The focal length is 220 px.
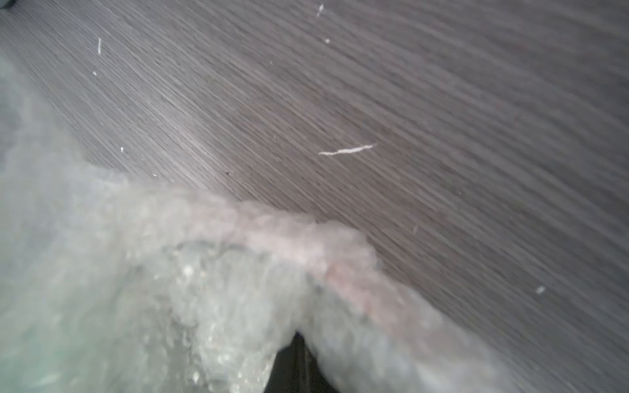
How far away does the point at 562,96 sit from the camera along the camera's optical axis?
6.7 centimetres

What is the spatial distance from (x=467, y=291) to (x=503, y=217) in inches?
1.12

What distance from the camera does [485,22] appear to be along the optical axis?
0.234ft

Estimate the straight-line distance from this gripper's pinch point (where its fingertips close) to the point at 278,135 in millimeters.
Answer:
80

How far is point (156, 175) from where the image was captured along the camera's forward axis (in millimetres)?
137

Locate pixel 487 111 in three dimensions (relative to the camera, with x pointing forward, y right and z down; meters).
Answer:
(0.074, 0.061, -0.027)

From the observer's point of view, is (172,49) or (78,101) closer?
(172,49)

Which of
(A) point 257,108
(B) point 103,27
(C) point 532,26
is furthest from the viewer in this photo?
(B) point 103,27

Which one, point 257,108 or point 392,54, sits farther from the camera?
point 257,108

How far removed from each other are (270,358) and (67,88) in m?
0.225

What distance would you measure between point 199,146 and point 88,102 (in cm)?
10.7

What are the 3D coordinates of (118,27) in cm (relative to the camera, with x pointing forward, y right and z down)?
(13.4, -11.4, -9.7)

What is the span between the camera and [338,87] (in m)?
0.091

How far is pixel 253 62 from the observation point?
0.103 meters

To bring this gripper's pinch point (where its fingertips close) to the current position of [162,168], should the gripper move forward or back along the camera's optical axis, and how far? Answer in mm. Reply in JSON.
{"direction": "forward", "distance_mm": 40}

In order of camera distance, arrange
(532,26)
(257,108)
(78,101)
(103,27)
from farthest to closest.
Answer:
(78,101) → (103,27) → (257,108) → (532,26)

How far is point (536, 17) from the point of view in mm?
67

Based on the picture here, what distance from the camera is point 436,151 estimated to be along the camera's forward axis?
81 mm

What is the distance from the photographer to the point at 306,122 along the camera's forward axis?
0.098 metres

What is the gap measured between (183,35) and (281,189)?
93 millimetres

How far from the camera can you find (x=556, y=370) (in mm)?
76

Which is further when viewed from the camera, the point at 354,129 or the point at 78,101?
the point at 78,101

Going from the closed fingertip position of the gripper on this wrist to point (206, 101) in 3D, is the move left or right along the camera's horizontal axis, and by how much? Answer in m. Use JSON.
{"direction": "left", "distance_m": 0.053}

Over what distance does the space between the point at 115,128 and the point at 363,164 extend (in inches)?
6.42

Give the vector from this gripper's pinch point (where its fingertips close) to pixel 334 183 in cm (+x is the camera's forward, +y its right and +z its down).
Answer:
(0.2, 1.2, -5.6)

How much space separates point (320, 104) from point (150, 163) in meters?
0.114

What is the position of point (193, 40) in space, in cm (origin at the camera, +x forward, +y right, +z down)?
(11.4, -5.8, -7.6)
